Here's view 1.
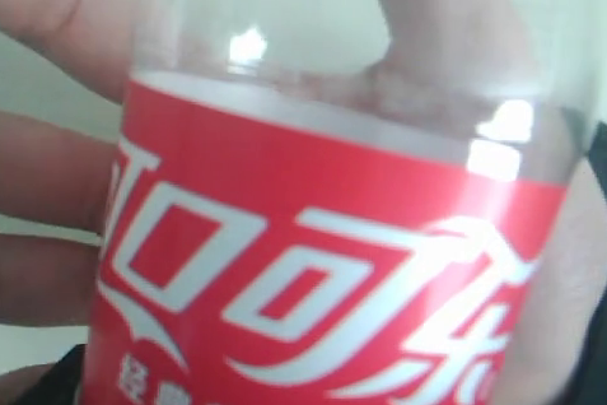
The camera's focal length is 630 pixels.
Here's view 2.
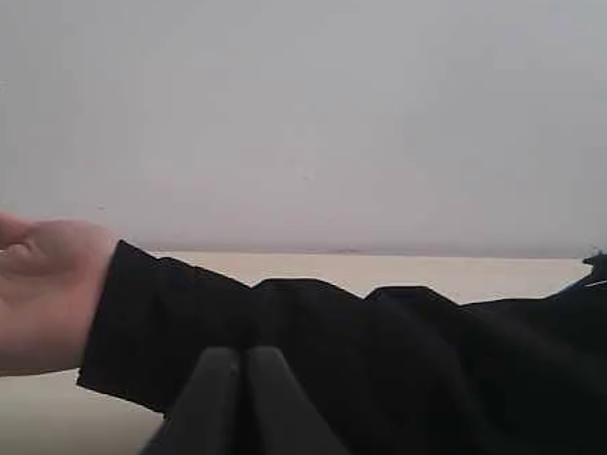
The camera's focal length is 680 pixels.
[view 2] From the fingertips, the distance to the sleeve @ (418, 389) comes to 20.6cm.
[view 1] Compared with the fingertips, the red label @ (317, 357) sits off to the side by 0.6cm right.
